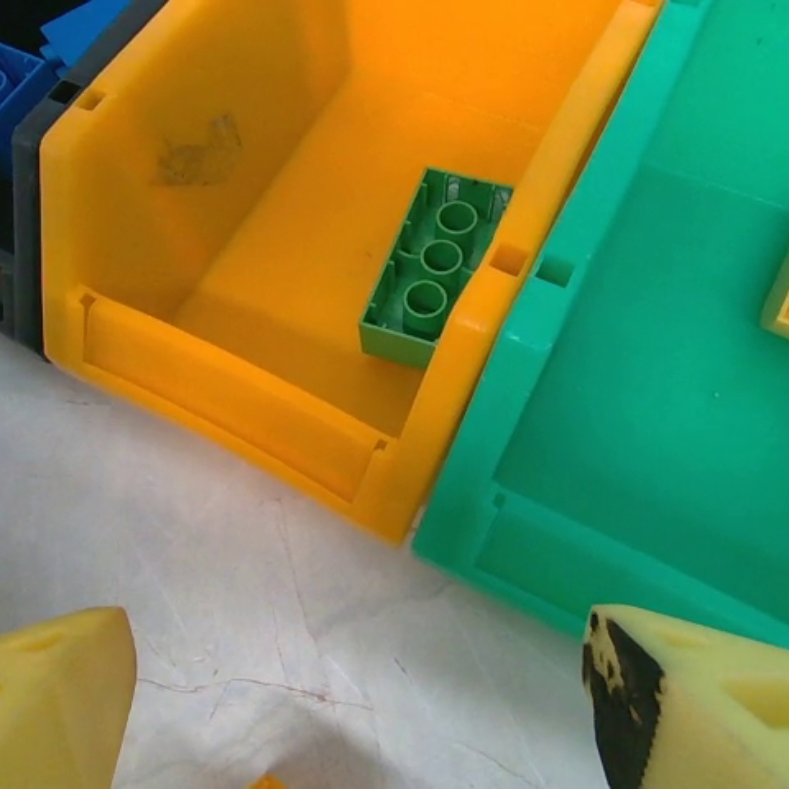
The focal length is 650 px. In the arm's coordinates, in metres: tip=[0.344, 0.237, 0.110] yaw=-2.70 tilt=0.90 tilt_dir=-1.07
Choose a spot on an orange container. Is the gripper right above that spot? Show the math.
Orange container: pixel (232, 403)
Spot straight below the gripper: (383, 669)
Gap right in the picture ≈ -0.036 m
Gap up in the picture ≈ 0.064 m
Picture right, in the arm's axes = (cos(yaw), sin(yaw)) = (cos(-2.70), sin(-2.70)) = (-0.904, -0.427)
Picture up, in the arm's axes = (-sin(yaw), cos(yaw)) = (0.427, -0.904)
Move = gap right * picture right + gap up * picture up = -0.036 * (-0.904, -0.427) + 0.064 * (0.427, -0.904) = (0.060, -0.042) m
Goal = tip + move = (0.344, 0.237) + (0.060, -0.042) = (0.404, 0.195) m
Length of the move = sqrt(0.060^2 + (-0.042)^2) = 0.073 m
Lined up (within 0.02 m)? 0.073 >= 0.02, so no
